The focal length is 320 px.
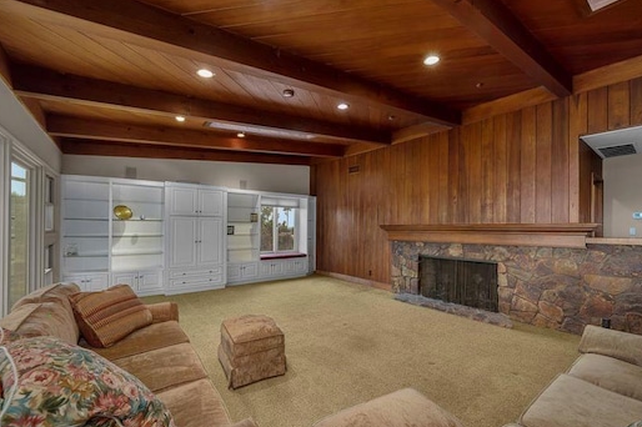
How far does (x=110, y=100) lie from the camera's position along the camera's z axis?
371 centimetres

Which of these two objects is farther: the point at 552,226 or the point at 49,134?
the point at 49,134

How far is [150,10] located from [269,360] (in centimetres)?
269

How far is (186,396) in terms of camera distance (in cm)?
159

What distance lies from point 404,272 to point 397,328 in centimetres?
177

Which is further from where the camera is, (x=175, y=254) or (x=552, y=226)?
(x=175, y=254)

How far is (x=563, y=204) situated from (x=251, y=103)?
396 cm

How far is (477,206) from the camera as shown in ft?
13.8

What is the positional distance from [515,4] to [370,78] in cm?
149

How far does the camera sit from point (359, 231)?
635cm

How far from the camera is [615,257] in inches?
117

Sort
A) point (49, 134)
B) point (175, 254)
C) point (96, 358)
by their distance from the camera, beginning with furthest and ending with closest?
point (175, 254) > point (49, 134) > point (96, 358)

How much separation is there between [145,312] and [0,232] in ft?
4.35

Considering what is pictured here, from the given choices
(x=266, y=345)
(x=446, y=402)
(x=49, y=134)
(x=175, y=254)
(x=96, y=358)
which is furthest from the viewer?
(x=175, y=254)

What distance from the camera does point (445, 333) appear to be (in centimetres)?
334

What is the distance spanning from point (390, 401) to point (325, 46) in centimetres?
271

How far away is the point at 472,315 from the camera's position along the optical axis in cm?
384

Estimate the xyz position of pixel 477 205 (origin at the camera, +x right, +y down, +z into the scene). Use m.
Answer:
(2.20, -0.11, 4.20)

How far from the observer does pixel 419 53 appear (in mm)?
2805

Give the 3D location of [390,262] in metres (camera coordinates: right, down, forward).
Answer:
(1.28, 0.89, 5.57)

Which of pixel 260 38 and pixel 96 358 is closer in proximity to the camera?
pixel 96 358

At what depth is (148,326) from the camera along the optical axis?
258cm

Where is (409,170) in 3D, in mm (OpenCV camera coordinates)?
(1526, -729, 5267)
